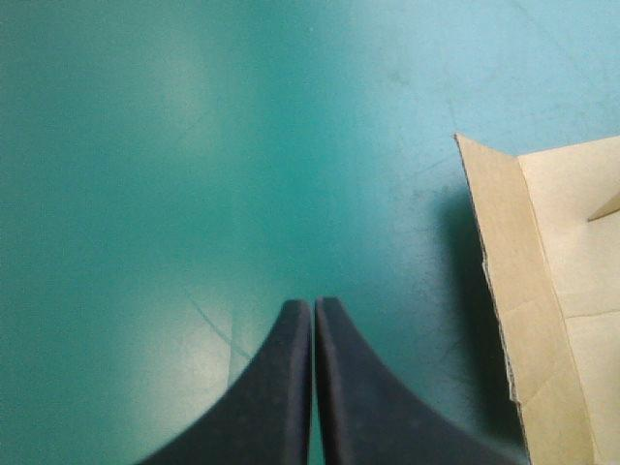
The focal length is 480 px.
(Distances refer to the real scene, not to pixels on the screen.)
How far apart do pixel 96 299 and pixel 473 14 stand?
327 mm

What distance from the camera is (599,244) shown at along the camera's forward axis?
273mm

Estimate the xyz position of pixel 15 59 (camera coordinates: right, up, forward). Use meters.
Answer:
(-0.236, 0.122, 0.395)

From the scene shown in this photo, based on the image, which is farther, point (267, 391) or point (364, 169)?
point (364, 169)

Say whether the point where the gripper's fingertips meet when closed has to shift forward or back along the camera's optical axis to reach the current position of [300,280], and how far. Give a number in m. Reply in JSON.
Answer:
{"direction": "forward", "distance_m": 0.196}

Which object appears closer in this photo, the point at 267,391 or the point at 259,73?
the point at 267,391

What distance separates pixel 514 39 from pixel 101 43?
0.307m

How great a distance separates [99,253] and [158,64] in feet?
0.488

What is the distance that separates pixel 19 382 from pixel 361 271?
250 millimetres

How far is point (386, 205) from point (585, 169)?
0.117m

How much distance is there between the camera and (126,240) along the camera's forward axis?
13.58 inches

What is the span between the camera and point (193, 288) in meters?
0.328

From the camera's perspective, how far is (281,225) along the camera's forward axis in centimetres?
32.6

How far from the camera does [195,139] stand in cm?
35.0

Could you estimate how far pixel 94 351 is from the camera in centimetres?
33.2

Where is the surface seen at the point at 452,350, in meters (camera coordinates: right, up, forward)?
(0.088, -0.085, 0.289)

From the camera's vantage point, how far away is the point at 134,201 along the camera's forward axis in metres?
0.350

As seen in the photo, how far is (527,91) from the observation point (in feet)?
1.021

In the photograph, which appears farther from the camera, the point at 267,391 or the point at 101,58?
the point at 101,58

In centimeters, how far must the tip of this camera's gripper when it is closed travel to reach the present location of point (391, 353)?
19.1

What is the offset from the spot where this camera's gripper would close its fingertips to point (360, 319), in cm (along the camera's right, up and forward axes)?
(3.3, -3.8, 18.4)

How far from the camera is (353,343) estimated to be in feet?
0.304

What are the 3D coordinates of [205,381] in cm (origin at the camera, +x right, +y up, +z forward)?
(-6.5, -11.3, 31.4)

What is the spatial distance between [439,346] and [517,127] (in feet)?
0.482

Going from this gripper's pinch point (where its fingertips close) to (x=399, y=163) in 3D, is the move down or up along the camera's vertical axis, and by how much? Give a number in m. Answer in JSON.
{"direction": "up", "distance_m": 0.062}
